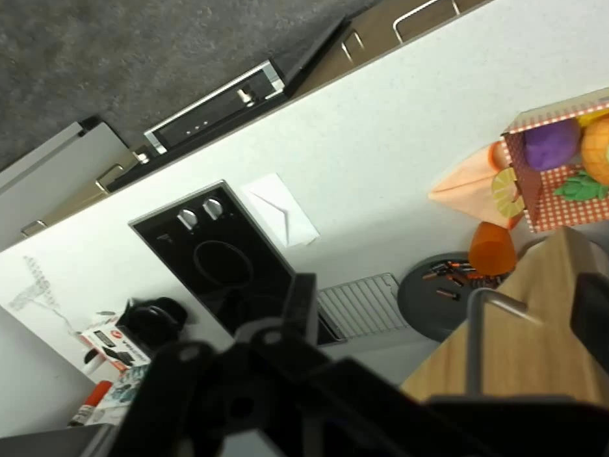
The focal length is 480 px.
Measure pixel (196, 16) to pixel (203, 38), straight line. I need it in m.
0.07 metres
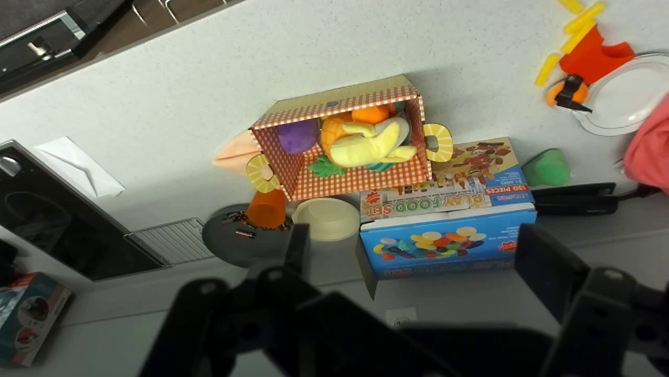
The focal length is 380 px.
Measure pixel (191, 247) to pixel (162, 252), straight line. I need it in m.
0.09 metres
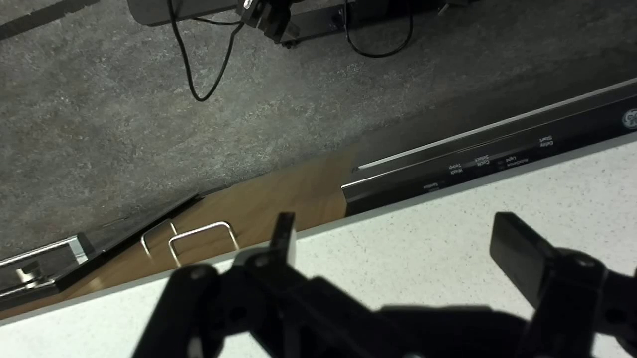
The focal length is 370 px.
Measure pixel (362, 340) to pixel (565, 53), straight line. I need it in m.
1.22 metres
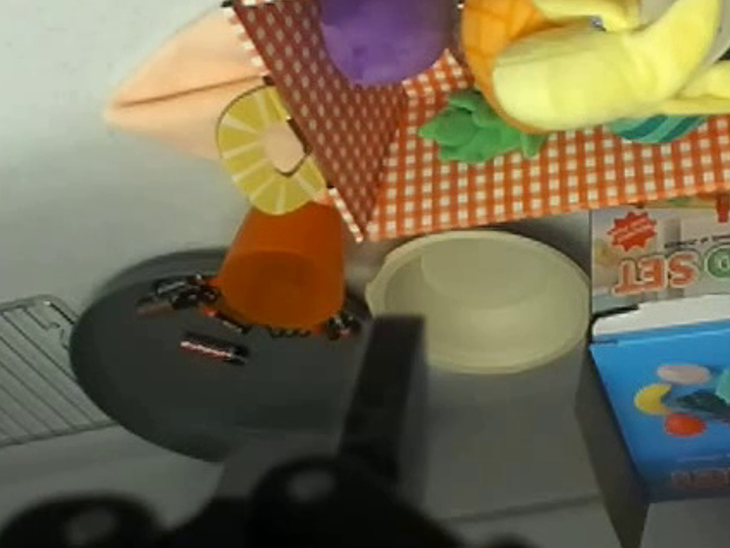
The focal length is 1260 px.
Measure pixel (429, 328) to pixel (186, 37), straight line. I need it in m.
0.29 metres
